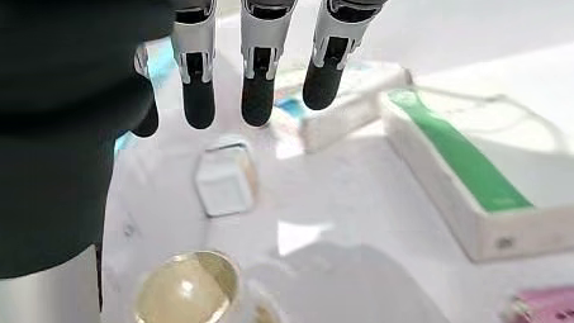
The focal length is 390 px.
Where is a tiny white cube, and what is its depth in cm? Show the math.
Location: (223, 179)
Endpoints: (194, 181), (255, 172)
Apparent size = sqrt((255 - 194)^2 + (181 - 172)^2) = 62 px
Real size: about 5.4 cm
Distance = focal length * real size / apparent size = 390 * 5.4 / 62 = 34.0 cm
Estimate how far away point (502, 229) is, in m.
0.212
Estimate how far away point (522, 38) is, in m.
0.355
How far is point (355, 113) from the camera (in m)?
0.353
